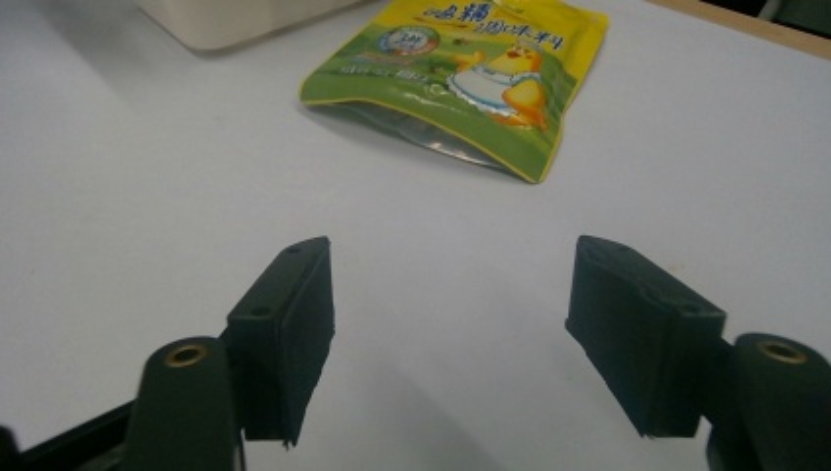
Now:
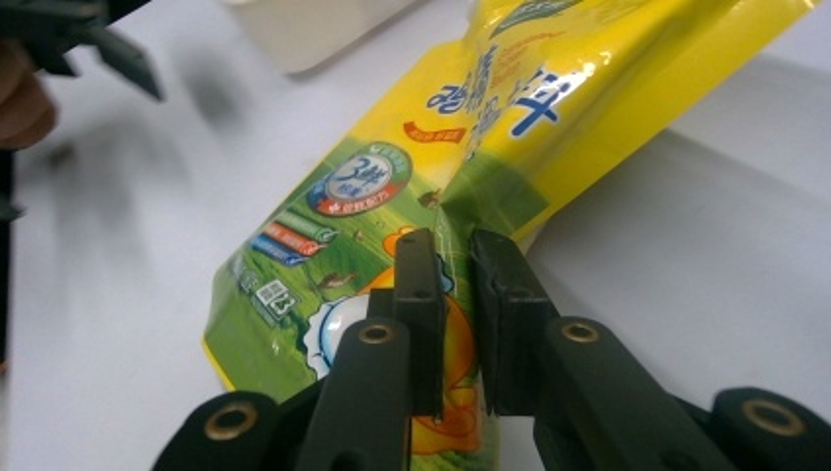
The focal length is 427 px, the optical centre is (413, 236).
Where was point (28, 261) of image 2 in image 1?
out of view
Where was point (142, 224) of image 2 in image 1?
[29, 156]
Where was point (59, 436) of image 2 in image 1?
out of view
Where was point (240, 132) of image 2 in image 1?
[145, 90]
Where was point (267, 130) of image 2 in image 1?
[176, 91]
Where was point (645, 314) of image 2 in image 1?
[477, 214]
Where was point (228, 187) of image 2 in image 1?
[136, 131]
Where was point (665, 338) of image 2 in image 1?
[488, 226]
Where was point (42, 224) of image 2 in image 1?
out of view
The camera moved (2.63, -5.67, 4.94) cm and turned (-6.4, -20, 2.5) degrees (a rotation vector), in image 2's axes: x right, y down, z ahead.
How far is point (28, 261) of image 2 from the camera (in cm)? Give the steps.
Match in image 1: out of view, so can't triangulate
Depth by eye ≈ 23.7 cm
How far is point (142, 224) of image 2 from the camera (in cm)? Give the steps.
Match in image 1: (29, 156)
Lens distortion: small
Without the rotation = (29, 156) rotated by (6.4, 20, -2.5) degrees = (233, 138)
Shift in x = 233 − 142 = 91 px
Pixels from centre = 233 − 413 = -180 px
Depth = (focal length × move right − pixels from centre × move ahead) ÷ shift = (427 × 2.63 − (-180) × 4.94) ÷ 91 = (1123.01 − (-889.2)) ÷ 91 = 2012.21 ÷ 91 = 22.1 cm
